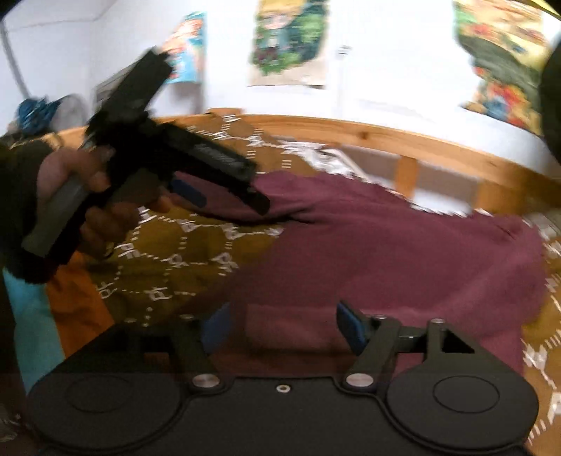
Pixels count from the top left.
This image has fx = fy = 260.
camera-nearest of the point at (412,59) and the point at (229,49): The point at (412,59).
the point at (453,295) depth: 0.255 m.
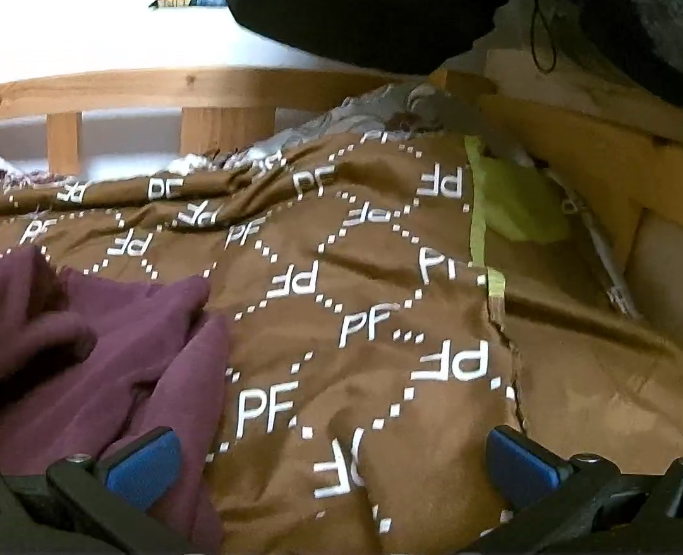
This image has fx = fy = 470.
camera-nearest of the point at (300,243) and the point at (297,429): The point at (297,429).
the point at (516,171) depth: 0.363 m.
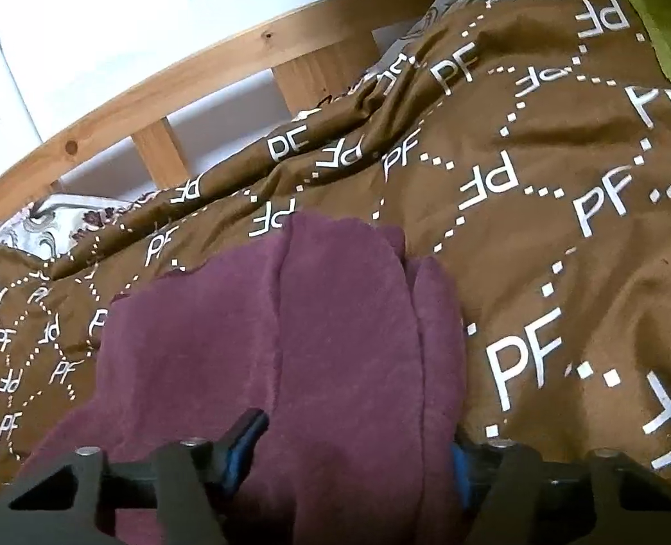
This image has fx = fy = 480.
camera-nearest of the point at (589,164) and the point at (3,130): The point at (589,164).
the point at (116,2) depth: 0.518 m.
